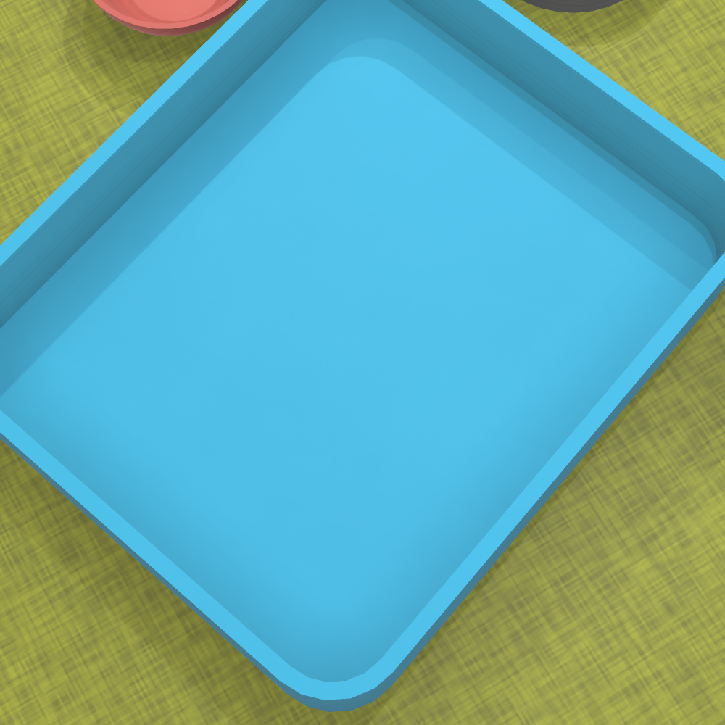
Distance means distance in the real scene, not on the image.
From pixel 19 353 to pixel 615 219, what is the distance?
0.300 meters

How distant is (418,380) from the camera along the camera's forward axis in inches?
27.72

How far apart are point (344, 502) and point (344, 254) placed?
4.91 inches

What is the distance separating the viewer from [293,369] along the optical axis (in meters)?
0.707

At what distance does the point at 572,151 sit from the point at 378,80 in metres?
0.106

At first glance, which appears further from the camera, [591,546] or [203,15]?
[203,15]

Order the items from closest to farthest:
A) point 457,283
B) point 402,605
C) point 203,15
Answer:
point 402,605
point 457,283
point 203,15

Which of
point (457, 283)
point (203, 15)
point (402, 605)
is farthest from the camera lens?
point (203, 15)

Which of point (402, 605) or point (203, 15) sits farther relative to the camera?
point (203, 15)

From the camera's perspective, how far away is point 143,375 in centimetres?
70.6

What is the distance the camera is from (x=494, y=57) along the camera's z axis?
74.9 centimetres

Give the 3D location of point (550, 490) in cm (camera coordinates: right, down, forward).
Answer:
(8.5, 5.8, 66.2)

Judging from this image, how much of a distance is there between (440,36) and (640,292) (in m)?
0.172

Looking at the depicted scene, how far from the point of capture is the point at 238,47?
2.375ft

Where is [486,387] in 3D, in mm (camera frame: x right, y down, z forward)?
(59, 12, 703)

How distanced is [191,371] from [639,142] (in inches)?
9.58

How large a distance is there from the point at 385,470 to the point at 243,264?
12.5 cm

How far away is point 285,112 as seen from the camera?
29.56 inches

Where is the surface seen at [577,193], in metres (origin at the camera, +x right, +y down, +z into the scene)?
(0.107, -0.085, 0.735)

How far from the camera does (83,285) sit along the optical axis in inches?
28.40

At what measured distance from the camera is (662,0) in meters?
0.773

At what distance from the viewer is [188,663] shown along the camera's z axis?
66.6 centimetres

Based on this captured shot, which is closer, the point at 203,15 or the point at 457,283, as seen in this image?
the point at 457,283
